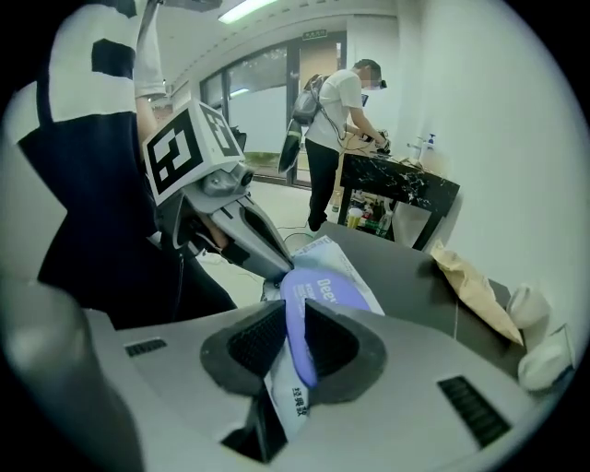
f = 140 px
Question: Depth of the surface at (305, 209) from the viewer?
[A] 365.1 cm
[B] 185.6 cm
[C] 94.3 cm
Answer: [B] 185.6 cm

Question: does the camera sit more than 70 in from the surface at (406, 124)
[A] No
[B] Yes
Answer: [A] No

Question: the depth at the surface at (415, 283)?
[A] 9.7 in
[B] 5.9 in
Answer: [B] 5.9 in

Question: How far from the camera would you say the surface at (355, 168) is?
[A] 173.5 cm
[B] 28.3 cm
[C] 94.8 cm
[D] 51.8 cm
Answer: [D] 51.8 cm

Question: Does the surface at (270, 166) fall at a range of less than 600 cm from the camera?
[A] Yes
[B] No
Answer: [A] Yes

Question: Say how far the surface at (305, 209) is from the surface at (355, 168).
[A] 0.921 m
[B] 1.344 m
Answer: [B] 1.344 m

